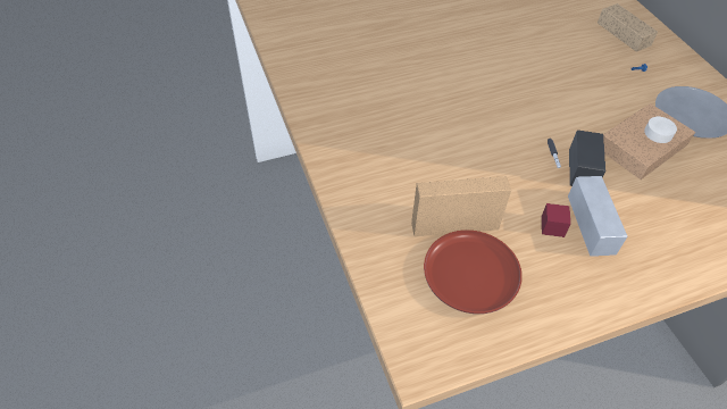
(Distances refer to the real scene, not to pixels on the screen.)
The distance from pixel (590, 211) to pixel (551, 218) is 6cm.
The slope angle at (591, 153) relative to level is 0°.
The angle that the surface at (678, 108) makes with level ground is 0°.
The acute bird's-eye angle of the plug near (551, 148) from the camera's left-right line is 87°.
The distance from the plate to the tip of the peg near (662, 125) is 2cm.
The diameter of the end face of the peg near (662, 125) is 5cm.
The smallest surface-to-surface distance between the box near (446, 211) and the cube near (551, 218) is 7cm.
